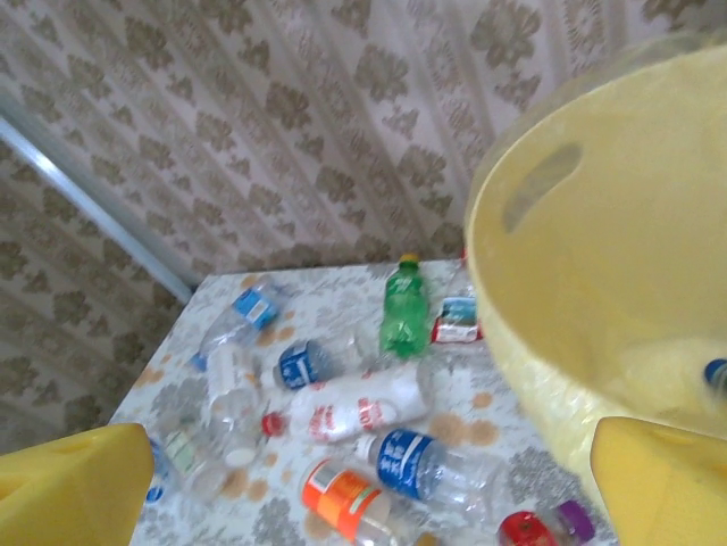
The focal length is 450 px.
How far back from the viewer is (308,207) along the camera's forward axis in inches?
28.52

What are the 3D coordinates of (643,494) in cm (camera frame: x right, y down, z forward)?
(4.9, 3.9, 7.8)

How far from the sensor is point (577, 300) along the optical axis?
14.98 inches

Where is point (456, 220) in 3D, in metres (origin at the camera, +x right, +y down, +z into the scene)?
(0.131, -0.077, 0.650)

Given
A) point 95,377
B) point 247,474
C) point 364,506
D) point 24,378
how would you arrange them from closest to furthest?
point 364,506, point 247,474, point 24,378, point 95,377

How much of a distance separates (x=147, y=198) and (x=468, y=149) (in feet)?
1.989

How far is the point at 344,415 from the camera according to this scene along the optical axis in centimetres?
53.0

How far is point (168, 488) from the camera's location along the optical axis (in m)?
0.626

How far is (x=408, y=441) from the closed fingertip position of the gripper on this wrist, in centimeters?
38.5

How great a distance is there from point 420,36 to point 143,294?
0.770 m

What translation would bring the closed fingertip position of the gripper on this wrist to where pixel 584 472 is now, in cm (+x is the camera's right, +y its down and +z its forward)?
(8.9, 4.7, 8.9)

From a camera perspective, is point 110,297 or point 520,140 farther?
point 110,297

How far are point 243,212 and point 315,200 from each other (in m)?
0.155

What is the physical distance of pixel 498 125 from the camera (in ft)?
1.703

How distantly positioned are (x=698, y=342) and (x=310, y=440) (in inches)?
17.38

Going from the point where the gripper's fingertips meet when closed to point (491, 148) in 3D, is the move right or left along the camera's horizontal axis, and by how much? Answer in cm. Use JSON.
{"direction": "right", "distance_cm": 8.5}

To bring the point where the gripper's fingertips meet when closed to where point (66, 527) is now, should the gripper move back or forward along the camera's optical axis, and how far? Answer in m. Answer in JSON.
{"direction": "back", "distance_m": 0.025}

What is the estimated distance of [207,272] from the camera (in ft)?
3.202

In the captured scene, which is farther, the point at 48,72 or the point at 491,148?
the point at 48,72

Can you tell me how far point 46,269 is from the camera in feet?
2.569

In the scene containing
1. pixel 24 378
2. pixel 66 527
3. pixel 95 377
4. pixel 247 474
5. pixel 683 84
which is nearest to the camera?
pixel 66 527

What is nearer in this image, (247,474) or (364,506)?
(364,506)

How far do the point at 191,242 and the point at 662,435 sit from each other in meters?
0.926

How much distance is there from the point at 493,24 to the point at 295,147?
1.009 ft

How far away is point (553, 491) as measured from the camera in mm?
418

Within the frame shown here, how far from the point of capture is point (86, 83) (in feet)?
2.136

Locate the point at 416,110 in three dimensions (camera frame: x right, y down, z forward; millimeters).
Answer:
(60, -195, 535)
